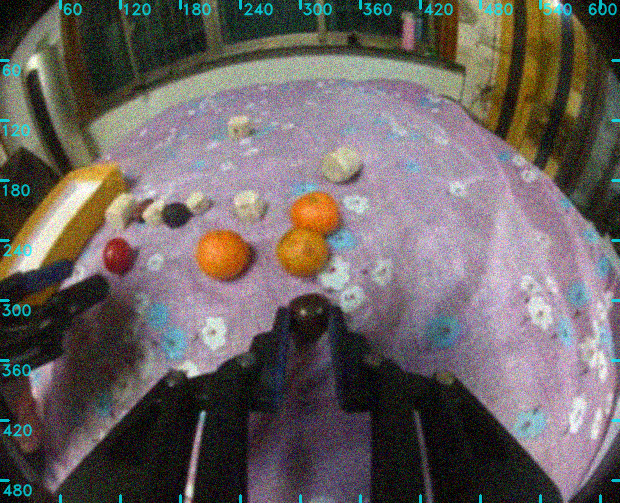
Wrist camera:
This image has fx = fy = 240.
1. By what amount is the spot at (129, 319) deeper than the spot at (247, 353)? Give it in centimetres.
My estimate is 6 cm.
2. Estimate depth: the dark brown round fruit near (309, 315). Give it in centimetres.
It's 12 cm away.
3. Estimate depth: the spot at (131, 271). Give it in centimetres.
It's roughly 16 cm from the lens.
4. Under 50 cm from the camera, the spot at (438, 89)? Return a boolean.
false
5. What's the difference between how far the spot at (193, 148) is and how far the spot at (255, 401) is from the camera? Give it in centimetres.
23 cm.
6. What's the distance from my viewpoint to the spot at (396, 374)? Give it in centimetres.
Depth: 7 cm.
